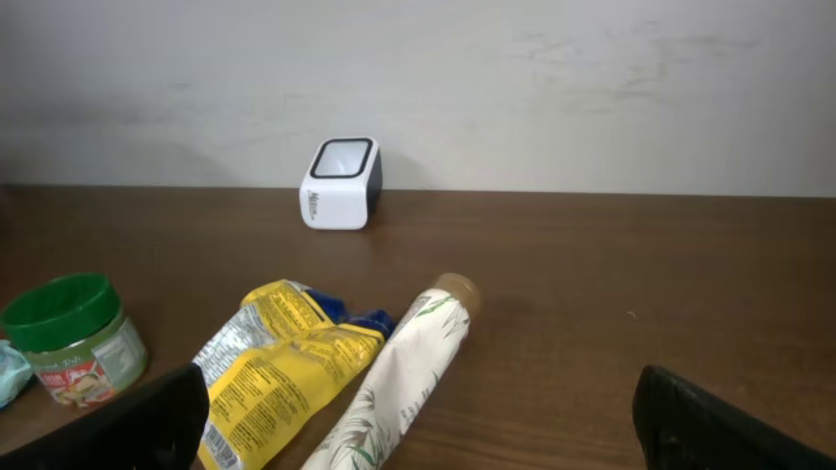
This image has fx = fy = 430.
Tell me if the gripper is on the right or left side of the green lid at <56, 313> as shown in the photo.
a: right
b: left
a
The green lid at <56, 313> doesn't move. Which way, right or left, does the white tube at <408, 370> need to travel in the image to reach it?
a: left
b: right
a
Would the gripper fingertips undershoot the white tube at <408, 370> given a forward move of 0.073 m?
a: No
b: Yes
b
